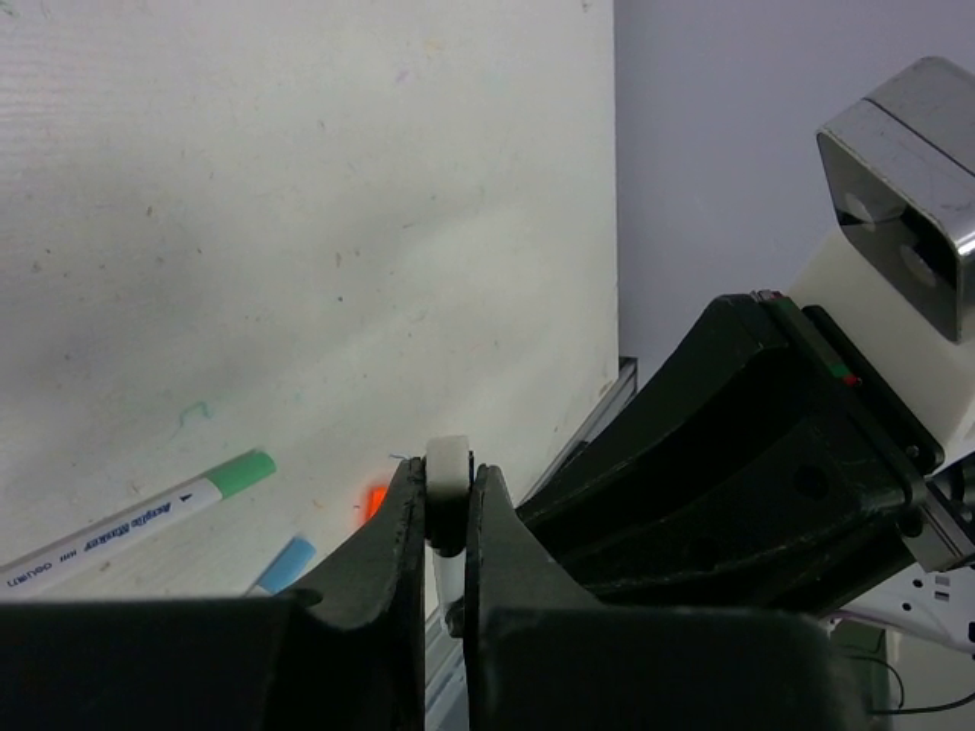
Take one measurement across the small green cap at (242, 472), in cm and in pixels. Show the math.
Real size ≈ 2.7 cm
Opposite edges: (216, 485), (271, 458)
Apparent size = √((271 - 216)² + (485 - 458)²) = 61 px
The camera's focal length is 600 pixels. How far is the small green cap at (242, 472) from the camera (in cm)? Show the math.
Depth = focal length × real size / apparent size = 600 × 2.7 / 61 = 26.6 cm
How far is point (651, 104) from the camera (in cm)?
67.5
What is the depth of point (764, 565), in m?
0.150
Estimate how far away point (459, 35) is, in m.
0.381
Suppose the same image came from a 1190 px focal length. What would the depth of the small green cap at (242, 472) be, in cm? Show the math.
Depth = focal length × real size / apparent size = 1190 × 2.7 / 61 = 52.7 cm
